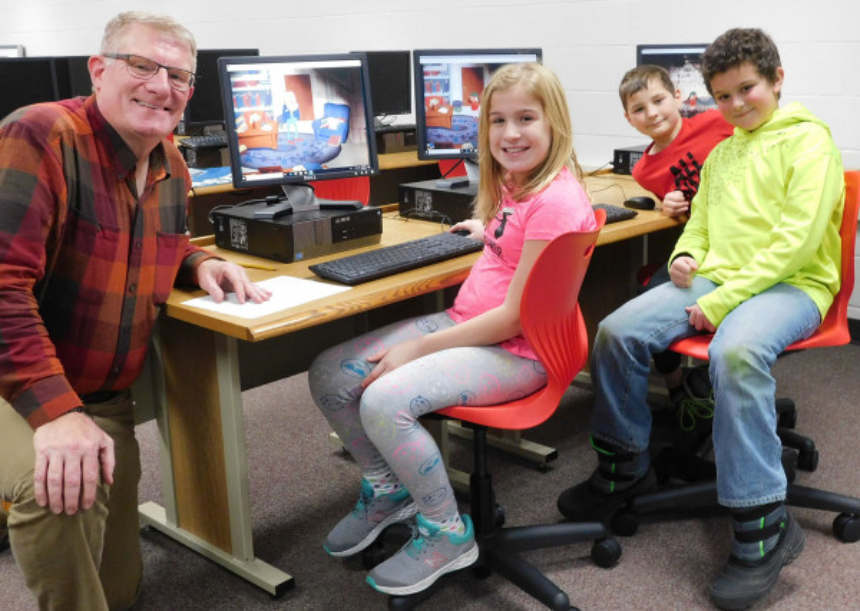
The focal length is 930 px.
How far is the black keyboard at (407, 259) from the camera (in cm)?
211.9
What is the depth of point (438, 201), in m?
2.66
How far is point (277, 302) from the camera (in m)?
1.89
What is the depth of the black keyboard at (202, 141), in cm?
415.0
